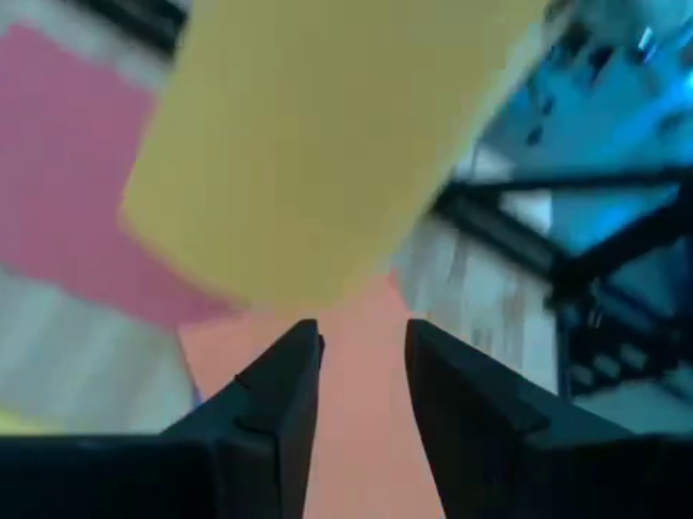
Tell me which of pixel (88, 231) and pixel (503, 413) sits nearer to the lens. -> pixel (503, 413)
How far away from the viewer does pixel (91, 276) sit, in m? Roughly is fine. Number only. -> 0.35
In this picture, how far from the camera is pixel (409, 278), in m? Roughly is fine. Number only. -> 0.52
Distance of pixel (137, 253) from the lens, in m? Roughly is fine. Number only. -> 0.38
